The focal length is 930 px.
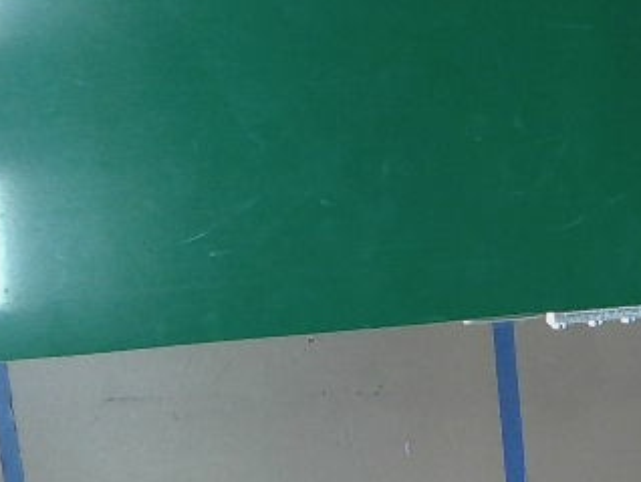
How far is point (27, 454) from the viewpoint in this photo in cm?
47.5

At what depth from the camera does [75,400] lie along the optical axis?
468 millimetres

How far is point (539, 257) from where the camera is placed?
0.369 m

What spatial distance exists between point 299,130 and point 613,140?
124 millimetres

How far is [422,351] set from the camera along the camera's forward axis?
17.87 inches

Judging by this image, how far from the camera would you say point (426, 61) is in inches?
14.11

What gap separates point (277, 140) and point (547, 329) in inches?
6.75

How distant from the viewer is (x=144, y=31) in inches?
14.29

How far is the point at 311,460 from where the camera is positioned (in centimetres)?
46.8

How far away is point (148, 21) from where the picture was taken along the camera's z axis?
362mm

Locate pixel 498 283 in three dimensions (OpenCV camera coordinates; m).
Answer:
(0.071, 0.017, 0.371)

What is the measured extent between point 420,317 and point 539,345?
0.103m

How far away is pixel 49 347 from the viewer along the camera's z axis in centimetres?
38.5

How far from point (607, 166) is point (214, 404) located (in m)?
0.222

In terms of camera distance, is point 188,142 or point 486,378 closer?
point 188,142

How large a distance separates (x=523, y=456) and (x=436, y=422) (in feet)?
0.152

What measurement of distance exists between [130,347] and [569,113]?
198 millimetres

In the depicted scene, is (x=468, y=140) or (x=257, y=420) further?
(x=257, y=420)

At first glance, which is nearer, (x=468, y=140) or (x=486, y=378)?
(x=468, y=140)

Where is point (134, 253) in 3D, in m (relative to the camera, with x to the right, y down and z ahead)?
(-0.074, 0.005, 0.378)

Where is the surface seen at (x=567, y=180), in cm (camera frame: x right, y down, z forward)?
(9.8, -2.4, 36.4)
